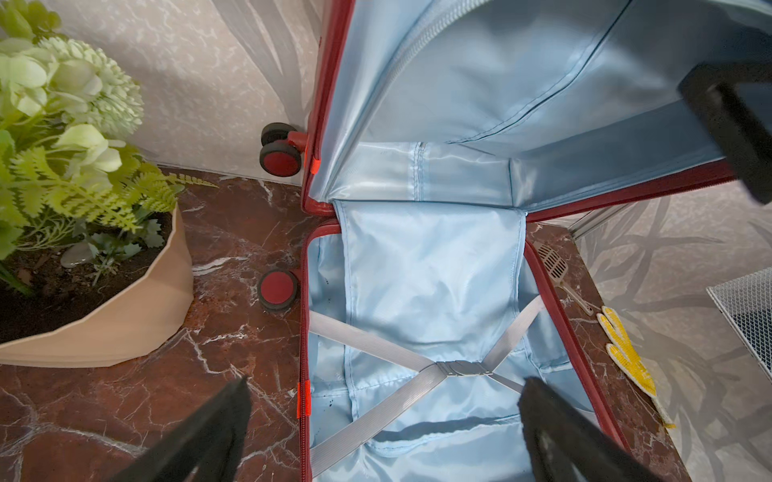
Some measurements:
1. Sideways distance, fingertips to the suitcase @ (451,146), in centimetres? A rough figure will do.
right by 9 cm
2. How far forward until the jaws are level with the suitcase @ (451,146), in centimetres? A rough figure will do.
32 cm
